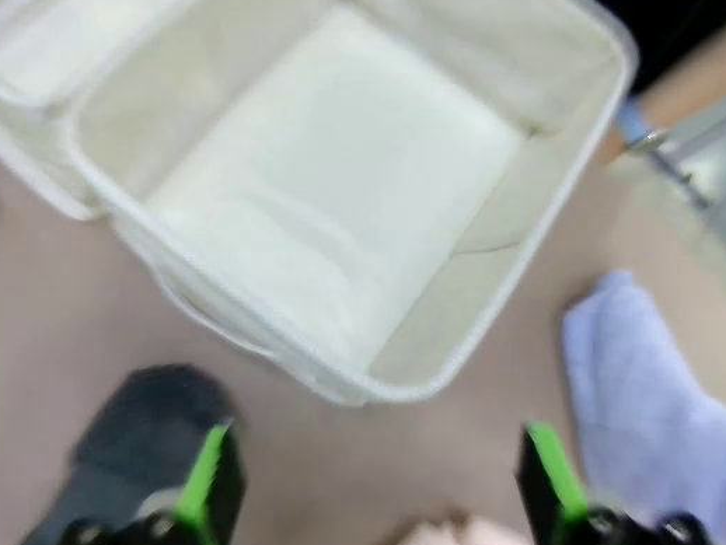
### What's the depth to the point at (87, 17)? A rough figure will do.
~14in

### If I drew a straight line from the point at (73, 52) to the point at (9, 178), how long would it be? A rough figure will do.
~4in

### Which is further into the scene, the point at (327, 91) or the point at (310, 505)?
the point at (327, 91)

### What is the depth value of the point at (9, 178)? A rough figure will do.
~12in

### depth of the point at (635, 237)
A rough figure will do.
~16in

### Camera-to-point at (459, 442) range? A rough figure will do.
~13in

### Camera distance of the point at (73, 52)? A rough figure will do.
~13in

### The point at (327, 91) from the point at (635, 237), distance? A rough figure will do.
~12in

